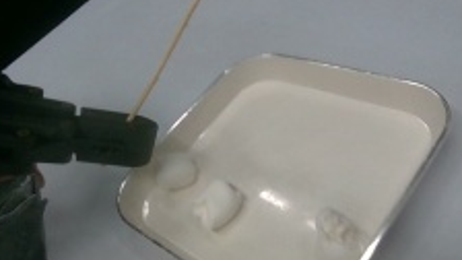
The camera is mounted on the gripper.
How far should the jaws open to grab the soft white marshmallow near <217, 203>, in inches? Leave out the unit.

1.1

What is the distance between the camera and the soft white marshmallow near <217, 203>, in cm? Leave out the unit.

24.2

